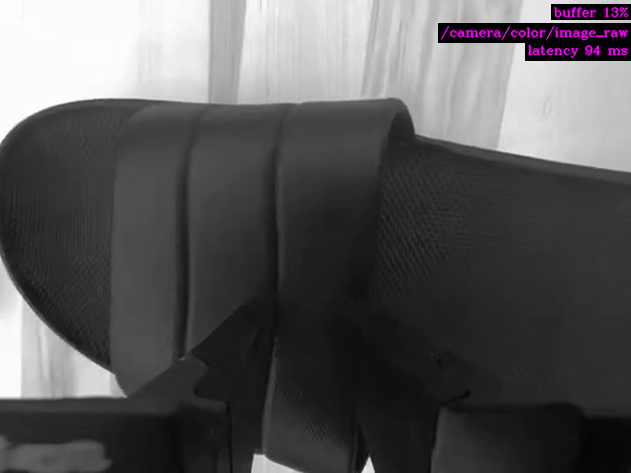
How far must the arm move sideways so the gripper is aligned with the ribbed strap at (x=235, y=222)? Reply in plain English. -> Taken left-right from the claw, the ribbed strap at (x=235, y=222) is located 1.8 cm left.
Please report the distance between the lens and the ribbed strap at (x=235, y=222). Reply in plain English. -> The ribbed strap at (x=235, y=222) lies at roughly 11.0 cm from the camera.
